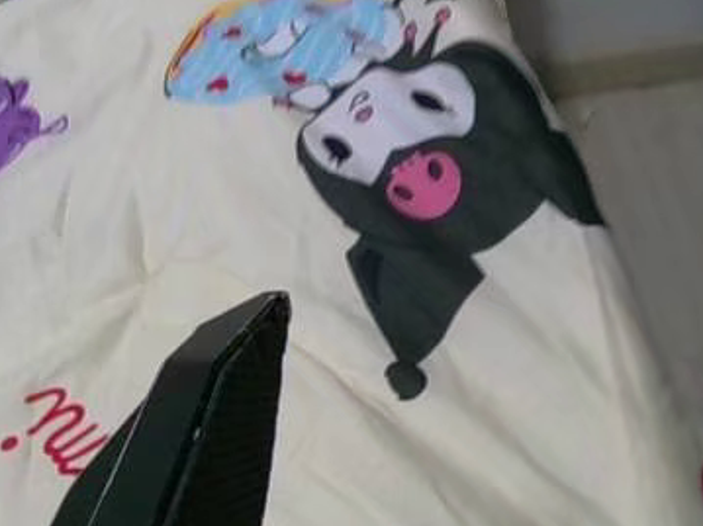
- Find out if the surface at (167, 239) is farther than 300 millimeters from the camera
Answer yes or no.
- Yes.
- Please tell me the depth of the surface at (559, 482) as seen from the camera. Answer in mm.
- Maybe 289 millimeters.
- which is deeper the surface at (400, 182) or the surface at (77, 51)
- The surface at (77, 51), it's more distant.
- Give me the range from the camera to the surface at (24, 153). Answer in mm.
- About 486 millimeters.
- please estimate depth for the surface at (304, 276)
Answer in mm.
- Around 372 millimeters.
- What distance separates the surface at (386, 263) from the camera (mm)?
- Estimated at 367 millimeters.
